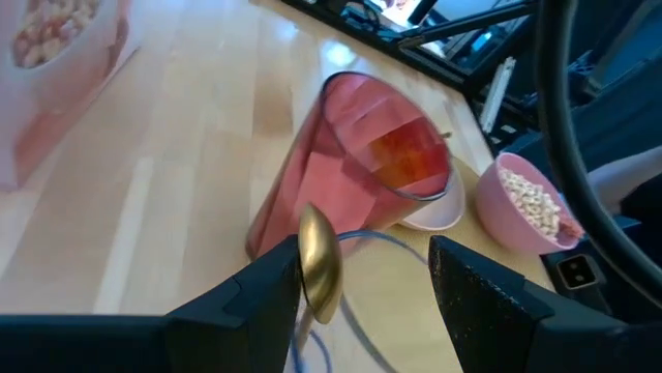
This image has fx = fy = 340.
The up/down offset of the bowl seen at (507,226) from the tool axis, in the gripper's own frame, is 14 centimeters down.
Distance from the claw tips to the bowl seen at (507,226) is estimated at 41 centimeters.
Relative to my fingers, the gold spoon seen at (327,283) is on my left.
